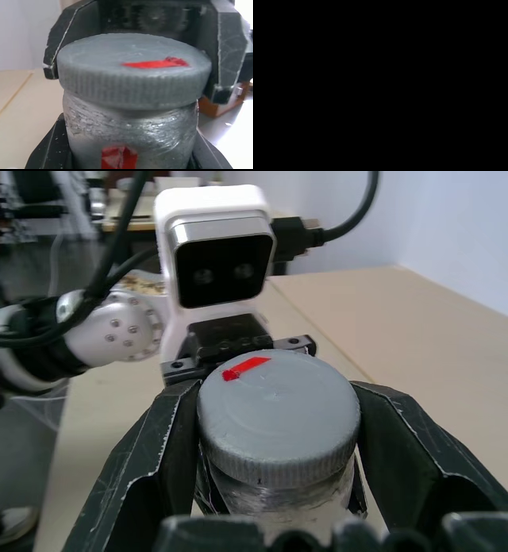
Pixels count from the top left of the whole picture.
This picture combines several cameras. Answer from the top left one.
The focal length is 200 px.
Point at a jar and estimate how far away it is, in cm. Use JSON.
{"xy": [132, 157], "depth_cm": 5.6}
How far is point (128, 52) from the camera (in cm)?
6.2
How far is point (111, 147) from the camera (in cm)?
5.6
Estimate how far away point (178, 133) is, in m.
0.056
